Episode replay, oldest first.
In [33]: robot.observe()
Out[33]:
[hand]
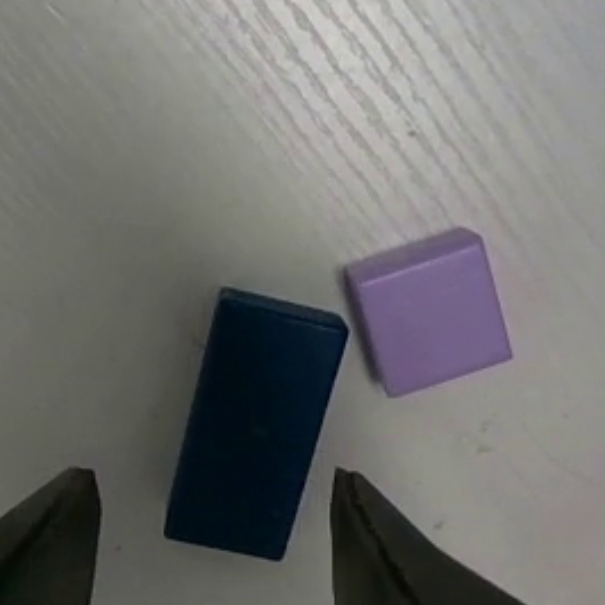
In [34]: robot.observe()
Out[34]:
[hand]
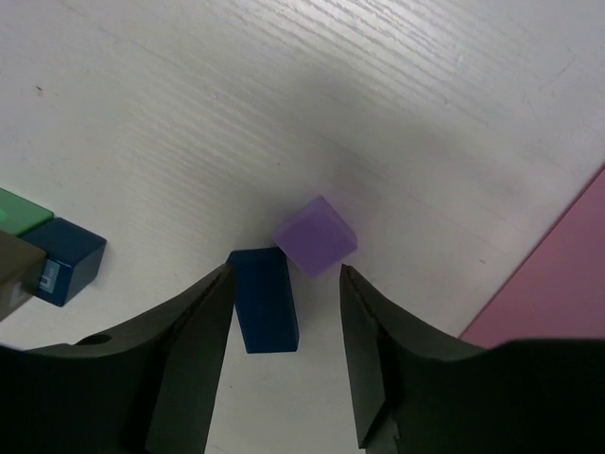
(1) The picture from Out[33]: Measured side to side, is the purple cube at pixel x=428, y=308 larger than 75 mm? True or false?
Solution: false
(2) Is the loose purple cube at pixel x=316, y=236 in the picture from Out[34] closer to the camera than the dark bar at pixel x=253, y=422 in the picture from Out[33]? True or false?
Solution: true
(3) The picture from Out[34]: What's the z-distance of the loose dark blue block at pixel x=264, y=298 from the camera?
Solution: 194 mm
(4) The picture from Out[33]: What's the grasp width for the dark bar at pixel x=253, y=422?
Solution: 30 mm
